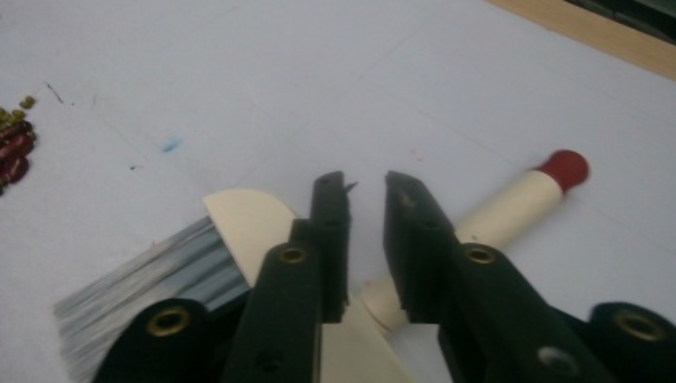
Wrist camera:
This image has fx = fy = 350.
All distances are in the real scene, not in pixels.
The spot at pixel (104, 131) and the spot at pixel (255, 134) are 85 millimeters apart.
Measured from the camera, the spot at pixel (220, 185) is 182 millimeters away.
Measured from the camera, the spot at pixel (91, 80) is 216 millimeters away.
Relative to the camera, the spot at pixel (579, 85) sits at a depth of 244 millimeters.
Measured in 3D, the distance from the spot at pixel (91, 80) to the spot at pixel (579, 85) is 328 millimeters.
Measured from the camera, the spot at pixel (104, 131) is 196 millimeters away.
